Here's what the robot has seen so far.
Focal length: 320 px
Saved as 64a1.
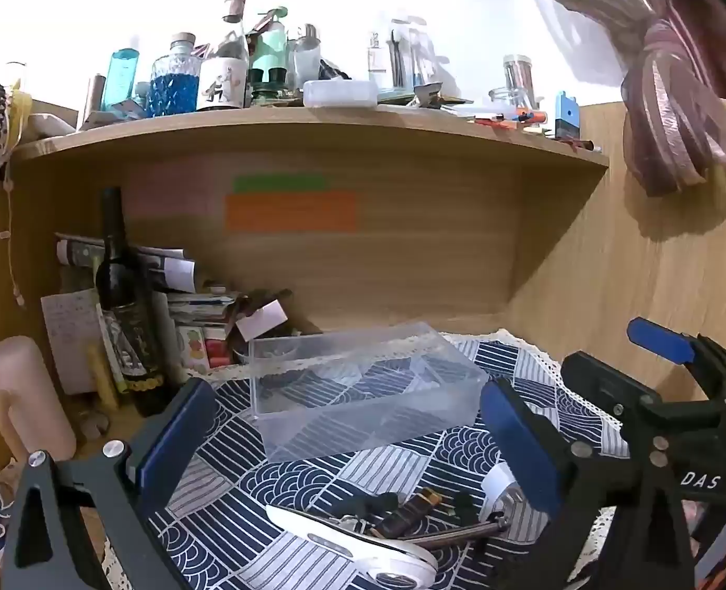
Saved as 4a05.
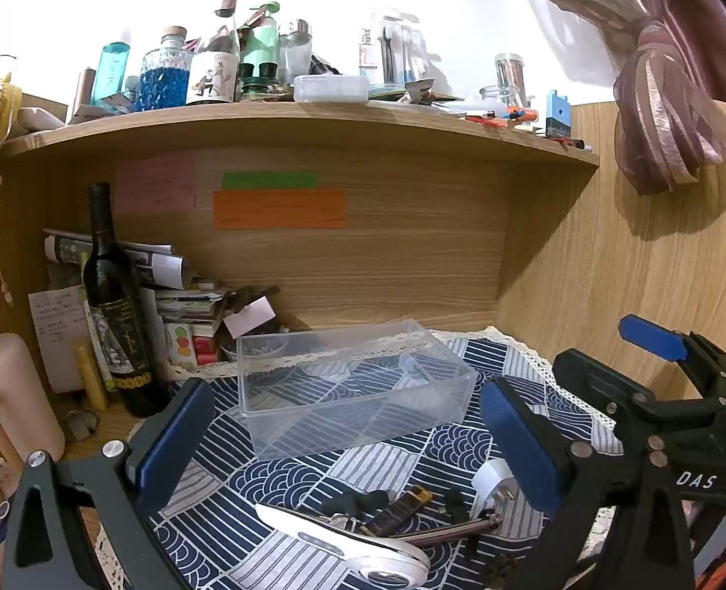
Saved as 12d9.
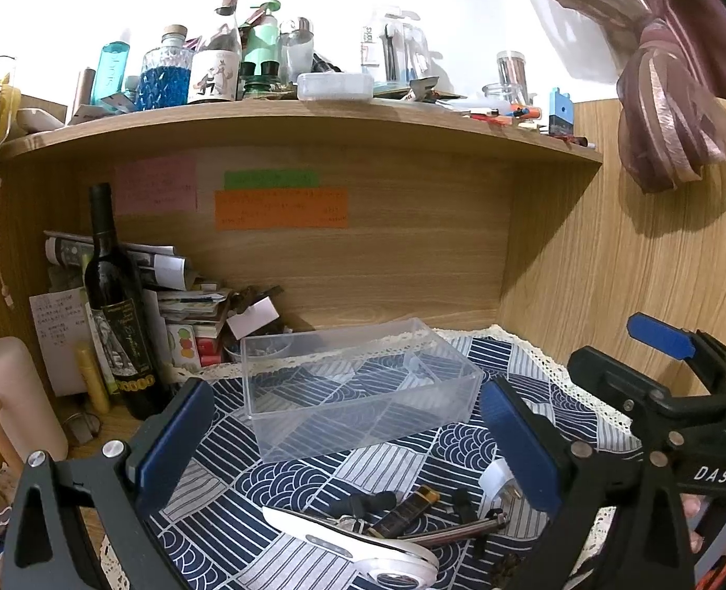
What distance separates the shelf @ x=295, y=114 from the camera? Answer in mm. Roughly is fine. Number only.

237

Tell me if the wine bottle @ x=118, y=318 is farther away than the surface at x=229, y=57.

yes

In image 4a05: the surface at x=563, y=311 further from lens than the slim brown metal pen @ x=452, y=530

yes

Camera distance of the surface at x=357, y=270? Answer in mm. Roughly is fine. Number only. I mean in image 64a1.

530

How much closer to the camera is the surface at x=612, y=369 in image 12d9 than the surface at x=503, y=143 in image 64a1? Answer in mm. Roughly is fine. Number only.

199

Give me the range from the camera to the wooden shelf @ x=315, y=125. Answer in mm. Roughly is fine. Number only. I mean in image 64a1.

261

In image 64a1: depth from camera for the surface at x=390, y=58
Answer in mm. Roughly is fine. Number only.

385

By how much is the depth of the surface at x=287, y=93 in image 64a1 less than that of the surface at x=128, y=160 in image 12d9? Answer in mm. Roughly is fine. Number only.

87

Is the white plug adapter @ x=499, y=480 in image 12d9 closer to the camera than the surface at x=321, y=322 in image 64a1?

yes

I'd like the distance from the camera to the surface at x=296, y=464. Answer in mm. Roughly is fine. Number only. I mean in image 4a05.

291

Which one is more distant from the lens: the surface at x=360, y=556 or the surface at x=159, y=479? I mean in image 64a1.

surface at x=360, y=556

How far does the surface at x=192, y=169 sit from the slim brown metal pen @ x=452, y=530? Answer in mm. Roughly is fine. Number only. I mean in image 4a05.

550

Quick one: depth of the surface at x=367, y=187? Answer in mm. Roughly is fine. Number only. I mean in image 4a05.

489

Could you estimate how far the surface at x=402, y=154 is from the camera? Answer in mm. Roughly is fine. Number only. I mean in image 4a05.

482

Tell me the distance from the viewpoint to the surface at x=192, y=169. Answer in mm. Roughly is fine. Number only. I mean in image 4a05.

409

